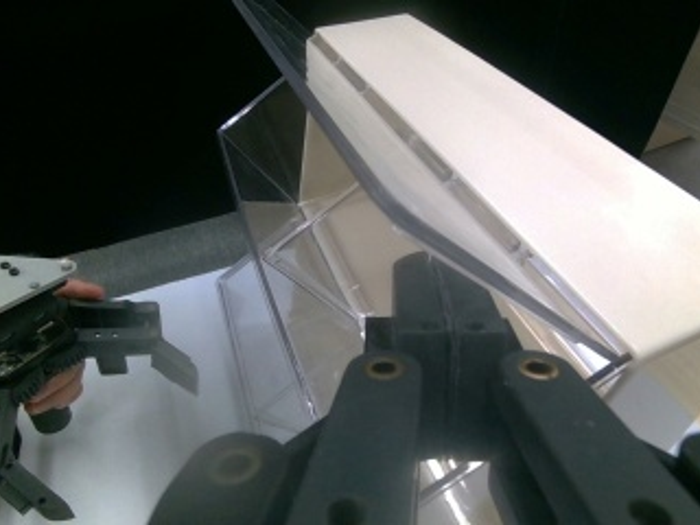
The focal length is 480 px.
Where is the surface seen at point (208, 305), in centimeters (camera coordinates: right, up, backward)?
(-13.8, -4.2, -48.2)

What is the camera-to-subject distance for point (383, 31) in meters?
0.282

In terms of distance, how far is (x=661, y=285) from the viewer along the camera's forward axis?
0.124 m

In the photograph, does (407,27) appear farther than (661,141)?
No

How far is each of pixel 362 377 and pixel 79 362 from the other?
0.305 m

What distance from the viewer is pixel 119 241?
1.482 m

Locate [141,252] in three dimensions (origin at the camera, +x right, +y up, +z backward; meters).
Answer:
(-0.652, 0.031, -1.547)

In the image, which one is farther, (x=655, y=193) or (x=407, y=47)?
(x=407, y=47)

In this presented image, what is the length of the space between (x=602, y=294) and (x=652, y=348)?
0.063 feet

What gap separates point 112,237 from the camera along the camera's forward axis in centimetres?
146.5

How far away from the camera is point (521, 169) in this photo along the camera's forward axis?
169 mm

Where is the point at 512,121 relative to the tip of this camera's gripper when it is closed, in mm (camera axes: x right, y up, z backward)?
(50, 66, -83)

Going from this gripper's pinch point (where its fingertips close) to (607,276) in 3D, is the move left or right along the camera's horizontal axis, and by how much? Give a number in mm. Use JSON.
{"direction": "right", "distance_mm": 55}

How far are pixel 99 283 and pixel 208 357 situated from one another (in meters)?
1.212

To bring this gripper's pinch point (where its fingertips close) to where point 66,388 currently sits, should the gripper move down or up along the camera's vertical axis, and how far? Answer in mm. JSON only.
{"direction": "down", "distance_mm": 78}

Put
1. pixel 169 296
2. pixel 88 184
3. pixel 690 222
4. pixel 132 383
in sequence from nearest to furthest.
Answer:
pixel 690 222, pixel 132 383, pixel 169 296, pixel 88 184

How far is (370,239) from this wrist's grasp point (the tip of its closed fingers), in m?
0.215

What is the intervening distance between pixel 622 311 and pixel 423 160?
102mm

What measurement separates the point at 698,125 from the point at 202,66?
55.54 inches

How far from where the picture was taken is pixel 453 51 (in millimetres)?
251

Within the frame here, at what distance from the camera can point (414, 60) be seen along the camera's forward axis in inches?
9.80

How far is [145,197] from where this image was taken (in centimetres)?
140.6

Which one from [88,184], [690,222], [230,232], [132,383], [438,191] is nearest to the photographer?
[690,222]

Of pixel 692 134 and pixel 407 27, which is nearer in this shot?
pixel 407 27

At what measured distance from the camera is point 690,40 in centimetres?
114.6

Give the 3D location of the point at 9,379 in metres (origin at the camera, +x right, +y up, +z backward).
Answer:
(-0.196, -0.068, -0.290)

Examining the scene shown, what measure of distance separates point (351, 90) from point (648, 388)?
198 mm
